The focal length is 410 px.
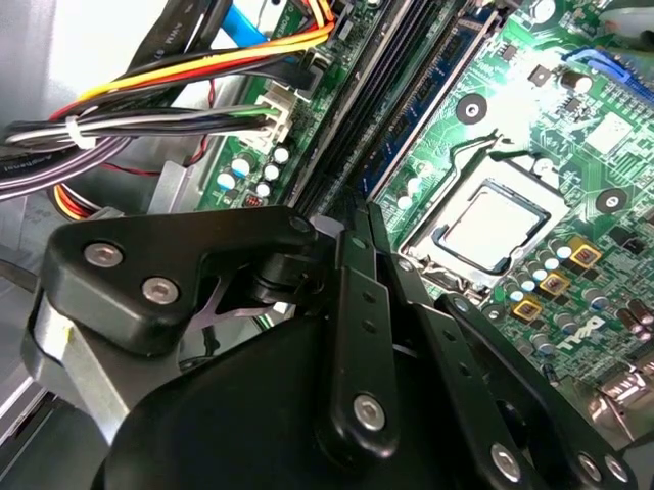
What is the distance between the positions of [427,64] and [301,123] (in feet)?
0.172

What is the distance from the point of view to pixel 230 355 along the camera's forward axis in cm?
7.0

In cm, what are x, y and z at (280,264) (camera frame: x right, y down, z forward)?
(-1.2, 0.6, 10.7)

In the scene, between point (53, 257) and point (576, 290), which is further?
point (576, 290)

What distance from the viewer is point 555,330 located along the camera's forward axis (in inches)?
8.26

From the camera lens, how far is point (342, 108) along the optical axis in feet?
0.482

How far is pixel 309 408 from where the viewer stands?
67 mm

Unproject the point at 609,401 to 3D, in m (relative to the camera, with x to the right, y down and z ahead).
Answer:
(0.158, 0.089, 0.223)

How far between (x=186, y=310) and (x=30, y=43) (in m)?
0.177

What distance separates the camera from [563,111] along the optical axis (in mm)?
155

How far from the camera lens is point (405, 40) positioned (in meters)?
0.141

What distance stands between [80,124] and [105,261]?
6.4cm

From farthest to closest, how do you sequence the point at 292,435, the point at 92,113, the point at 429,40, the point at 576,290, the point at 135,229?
the point at 576,290 > the point at 429,40 > the point at 92,113 > the point at 135,229 > the point at 292,435

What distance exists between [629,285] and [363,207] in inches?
5.55

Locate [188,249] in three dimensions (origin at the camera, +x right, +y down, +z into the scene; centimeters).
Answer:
(-2.8, 0.2, 8.4)

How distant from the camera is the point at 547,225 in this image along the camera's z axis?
0.174m

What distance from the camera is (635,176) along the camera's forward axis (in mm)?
165

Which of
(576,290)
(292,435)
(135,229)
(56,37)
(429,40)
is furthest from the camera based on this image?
(576,290)

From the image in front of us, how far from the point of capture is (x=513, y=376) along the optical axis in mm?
99

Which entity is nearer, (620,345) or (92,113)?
(92,113)

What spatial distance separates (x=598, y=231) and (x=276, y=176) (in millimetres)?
144

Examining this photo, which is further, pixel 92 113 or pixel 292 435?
pixel 92 113

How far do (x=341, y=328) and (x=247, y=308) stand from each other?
3.5 cm
